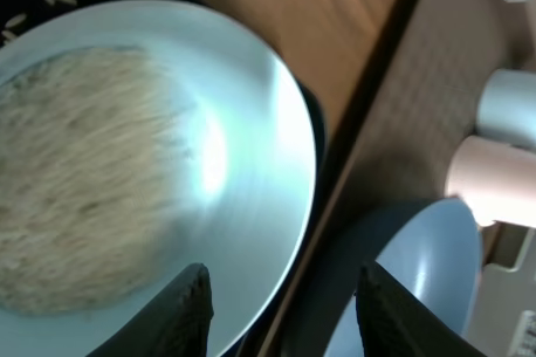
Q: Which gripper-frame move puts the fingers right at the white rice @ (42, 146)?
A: 8.0 centimetres left, 1.7 centimetres up and 4.2 centimetres forward
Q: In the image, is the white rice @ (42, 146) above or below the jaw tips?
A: above
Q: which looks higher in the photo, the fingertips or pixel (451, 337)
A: the fingertips
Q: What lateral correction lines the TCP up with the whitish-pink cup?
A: 19.3 centimetres right
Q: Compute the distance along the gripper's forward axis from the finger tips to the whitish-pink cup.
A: about 19.9 centimetres
